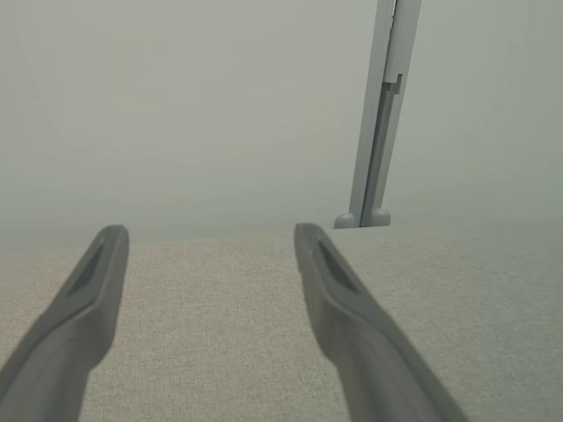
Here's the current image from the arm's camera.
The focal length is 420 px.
[request] Distance of the surface at [66, 350] from the lens, in centimeters? Digits only.
[reply] 7.0
[request] If you measured straight from the surface at [66, 350] to the surface at [477, 363] with a ruler, what would you get, in centimeters? Digits only.
[reply] 32.7
[request] I need to know which of the surface at [433, 161] and the surface at [10, 19] is farther from the camera.
[reply] surface at [433, 161]
